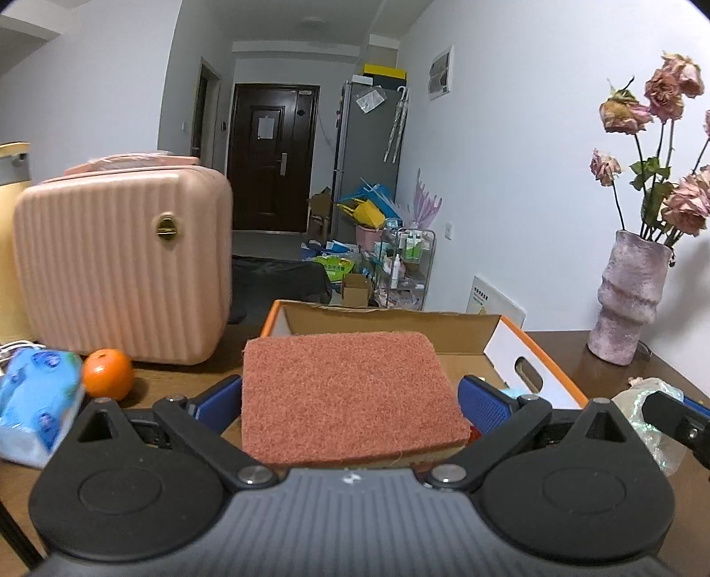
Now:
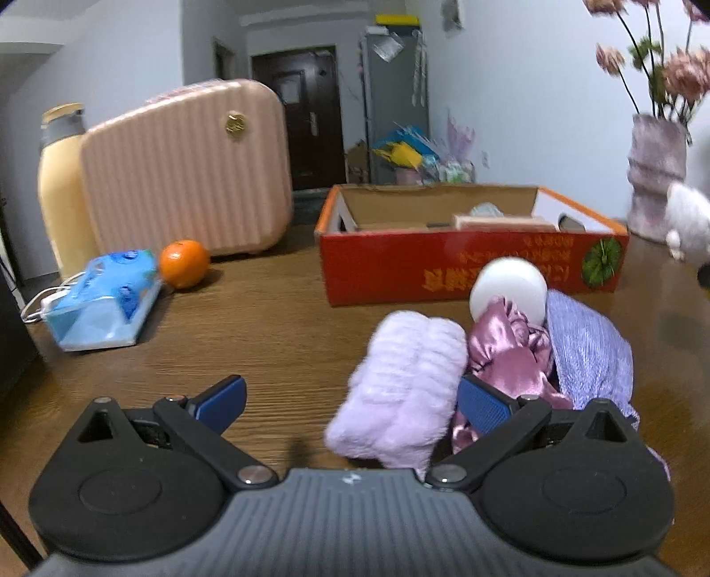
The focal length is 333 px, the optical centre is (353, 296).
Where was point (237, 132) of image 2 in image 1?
[168, 235]
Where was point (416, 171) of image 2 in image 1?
[376, 232]
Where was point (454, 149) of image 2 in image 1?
[418, 215]
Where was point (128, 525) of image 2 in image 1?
on the gripper
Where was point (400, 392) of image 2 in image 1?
out of view
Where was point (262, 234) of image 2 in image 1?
[190, 352]
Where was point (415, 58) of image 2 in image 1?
[395, 114]
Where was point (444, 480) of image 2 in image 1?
on the gripper
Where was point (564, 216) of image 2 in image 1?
[522, 358]
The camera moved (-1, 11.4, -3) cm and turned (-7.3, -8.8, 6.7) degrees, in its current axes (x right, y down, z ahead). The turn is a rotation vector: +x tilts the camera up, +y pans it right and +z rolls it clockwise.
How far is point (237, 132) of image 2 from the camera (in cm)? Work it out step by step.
Same point in image 1: (168, 235)
Lens distortion: too large to triangulate
Estimated depth ~ 34.3 cm
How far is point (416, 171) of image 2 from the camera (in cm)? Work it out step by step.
Same point in image 1: (376, 232)
Lens distortion: too large to triangulate
Estimated depth ~ 229.7 cm
